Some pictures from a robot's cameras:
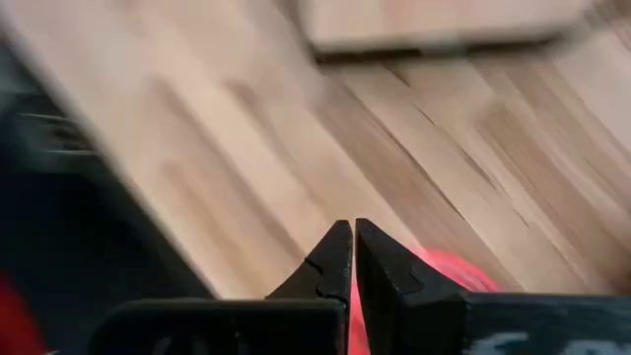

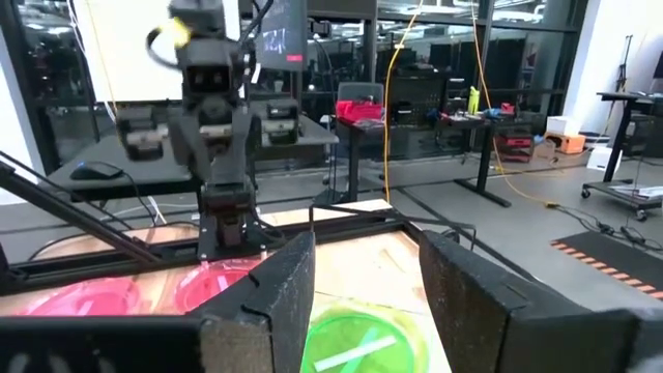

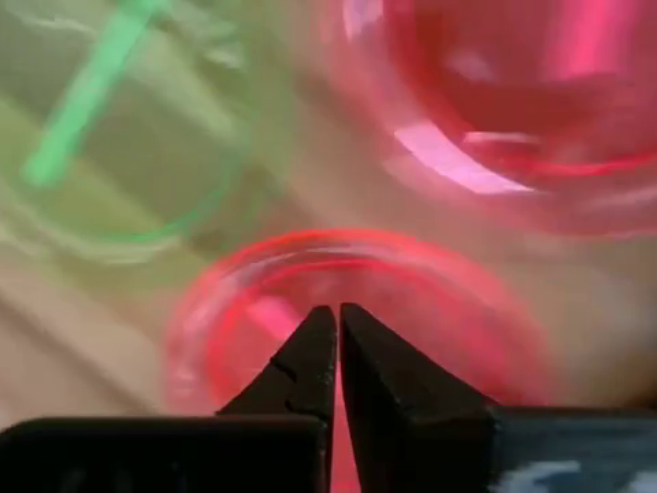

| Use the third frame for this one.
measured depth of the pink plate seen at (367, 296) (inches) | 7.0 |
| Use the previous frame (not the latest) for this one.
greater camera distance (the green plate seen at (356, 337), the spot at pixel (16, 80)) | spot at pixel (16, 80) |
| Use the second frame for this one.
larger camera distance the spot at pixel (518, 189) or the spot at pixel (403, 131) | spot at pixel (518, 189) |
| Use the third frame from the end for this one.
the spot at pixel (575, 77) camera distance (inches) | 10.4 |
